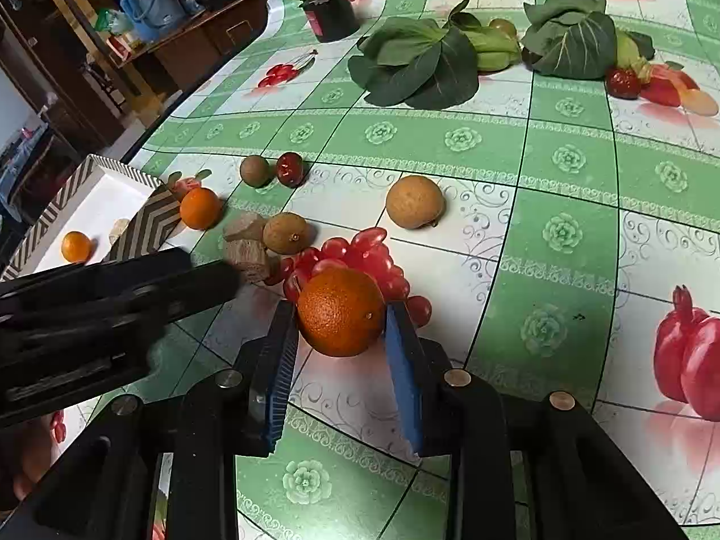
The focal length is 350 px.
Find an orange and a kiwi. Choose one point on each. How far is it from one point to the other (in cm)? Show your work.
Orange: at (339, 305), depth ≈ 10.9 cm
Kiwi: at (286, 236), depth ≈ 18.5 cm
Gap in the image plane ≈ 3.3 cm
Depth gap = 18.5 - 10.9 = 7.6 cm
Straight-line distance = √(gap in the image plane² + depth gap²) = √(3.3² + 7.6²) = 8.3 cm
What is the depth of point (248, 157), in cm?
24.5
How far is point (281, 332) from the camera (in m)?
0.098
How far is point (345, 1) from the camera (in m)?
0.357
